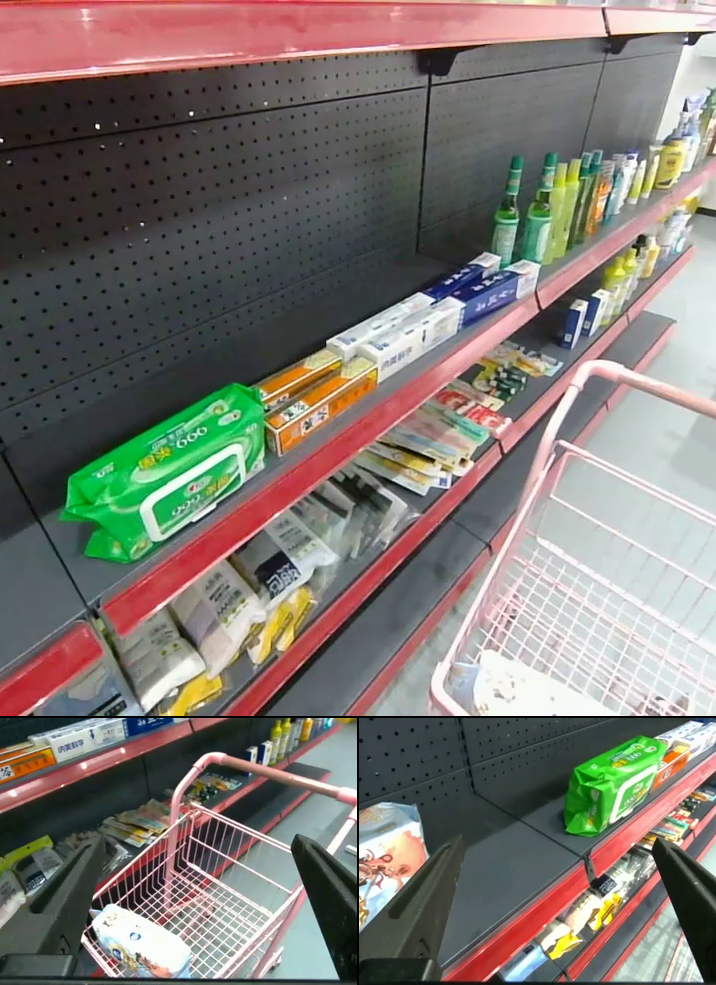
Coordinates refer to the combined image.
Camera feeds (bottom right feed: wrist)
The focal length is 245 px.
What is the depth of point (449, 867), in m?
0.110
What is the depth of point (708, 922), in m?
0.085
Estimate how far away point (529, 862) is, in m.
0.364
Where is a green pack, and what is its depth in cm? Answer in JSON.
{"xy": [613, 785], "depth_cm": 33.6}
